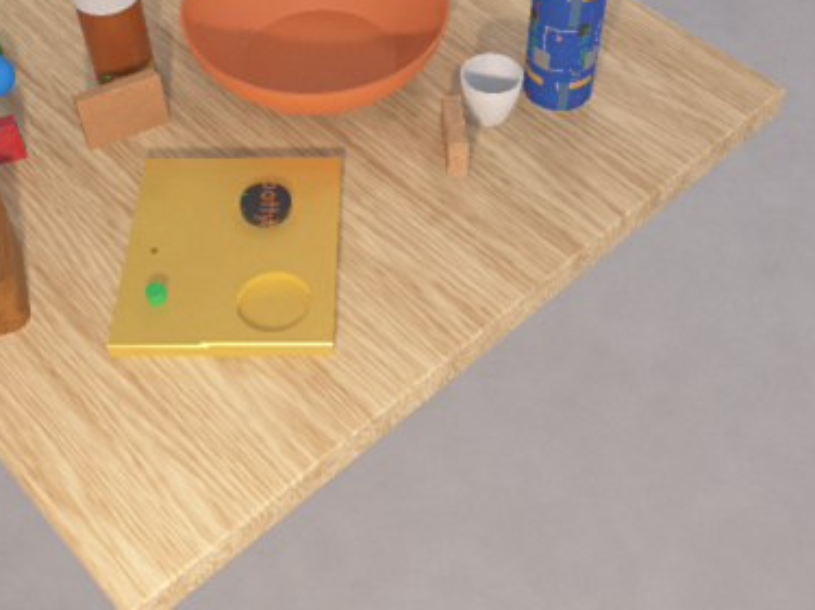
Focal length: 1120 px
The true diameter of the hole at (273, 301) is 48 mm.
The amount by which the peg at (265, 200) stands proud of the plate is 7 mm.
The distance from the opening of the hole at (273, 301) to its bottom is 7 mm.
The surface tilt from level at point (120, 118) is 90 deg.
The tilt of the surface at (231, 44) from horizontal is 42 deg.
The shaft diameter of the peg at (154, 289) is 13 mm.
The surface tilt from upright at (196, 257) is 90 deg.
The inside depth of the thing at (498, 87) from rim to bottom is 35 mm.
